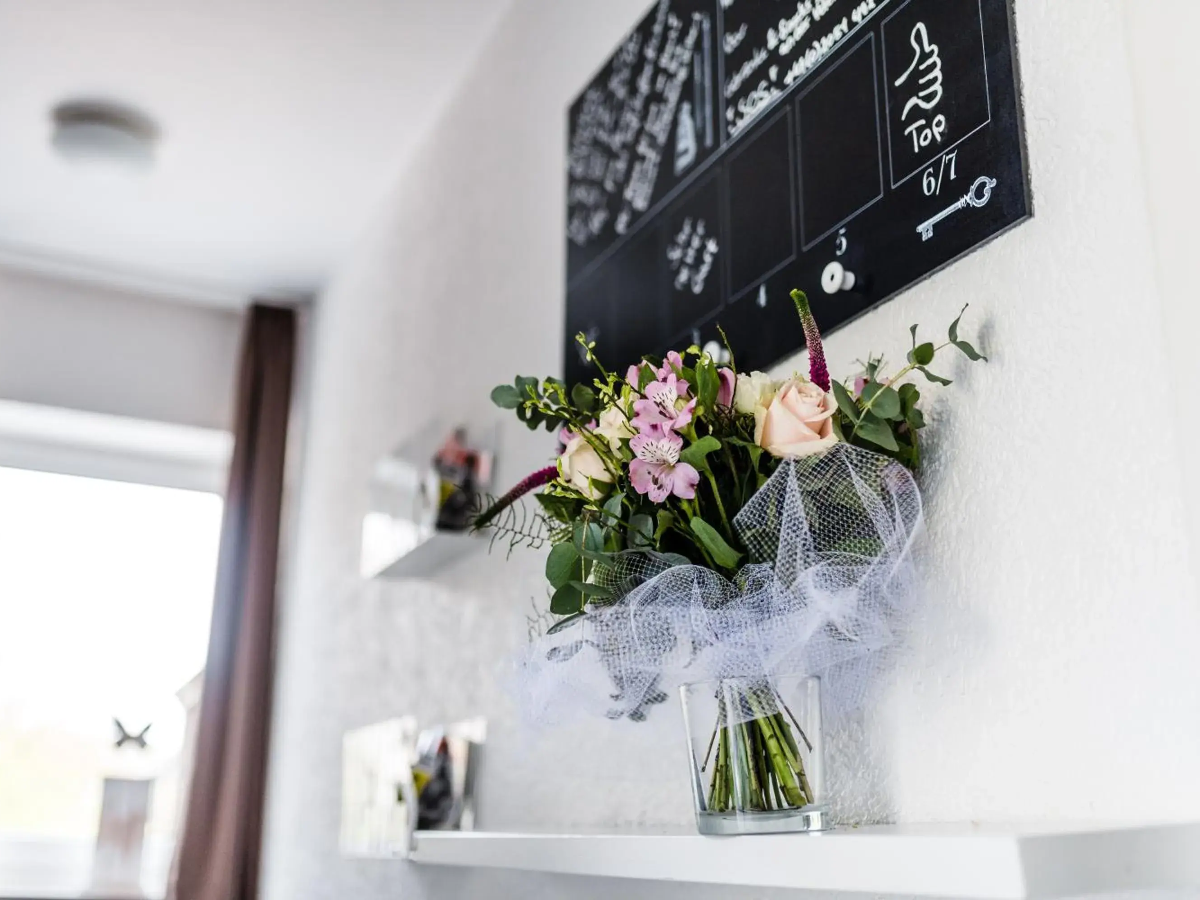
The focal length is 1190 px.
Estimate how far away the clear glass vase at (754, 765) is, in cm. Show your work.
Edge pixels: (754, 677), (754, 834)
True size ≈ 12.5 cm
Size in the image = 834 - 677 = 157 px
Depth = focal length · true size / size in the image = 1190 · 12.5 / 157 = 94.7 cm
